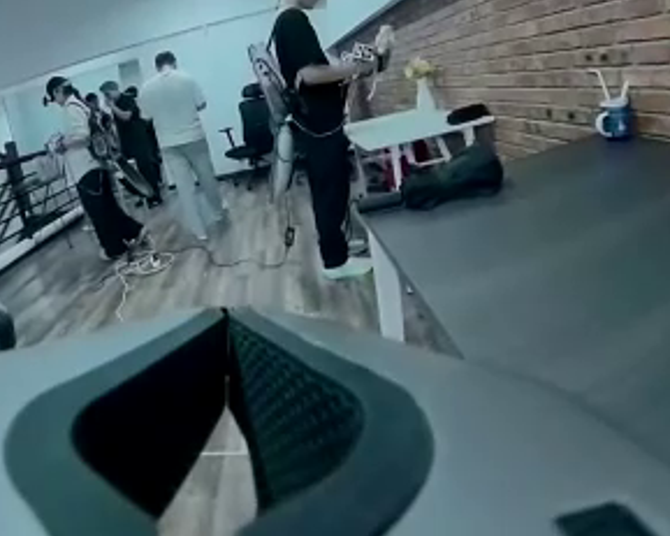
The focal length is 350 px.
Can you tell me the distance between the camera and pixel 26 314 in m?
1.942

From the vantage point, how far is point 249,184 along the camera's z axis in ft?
13.831

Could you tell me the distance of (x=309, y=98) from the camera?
1.538m

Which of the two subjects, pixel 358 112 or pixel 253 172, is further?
pixel 253 172

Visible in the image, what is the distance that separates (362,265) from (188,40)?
146.51 inches

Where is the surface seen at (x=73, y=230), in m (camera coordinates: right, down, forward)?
(-3.032, -0.233, 3.420)

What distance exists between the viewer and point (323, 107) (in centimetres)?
158.1

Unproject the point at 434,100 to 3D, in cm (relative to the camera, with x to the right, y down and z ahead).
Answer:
(63.1, -92.7, 194.0)

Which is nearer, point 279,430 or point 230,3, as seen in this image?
point 279,430

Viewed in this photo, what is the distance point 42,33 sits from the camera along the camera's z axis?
2724 millimetres

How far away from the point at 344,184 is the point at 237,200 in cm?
219.9

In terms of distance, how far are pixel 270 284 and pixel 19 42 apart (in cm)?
453.9

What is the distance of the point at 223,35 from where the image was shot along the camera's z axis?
3609mm

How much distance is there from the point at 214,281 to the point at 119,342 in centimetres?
228.8

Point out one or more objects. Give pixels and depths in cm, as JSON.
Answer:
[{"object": "umbrella", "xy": [446, 182], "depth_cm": 77.8}]

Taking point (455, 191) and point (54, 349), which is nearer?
point (54, 349)

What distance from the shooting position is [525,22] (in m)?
1.059

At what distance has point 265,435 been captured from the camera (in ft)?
0.331
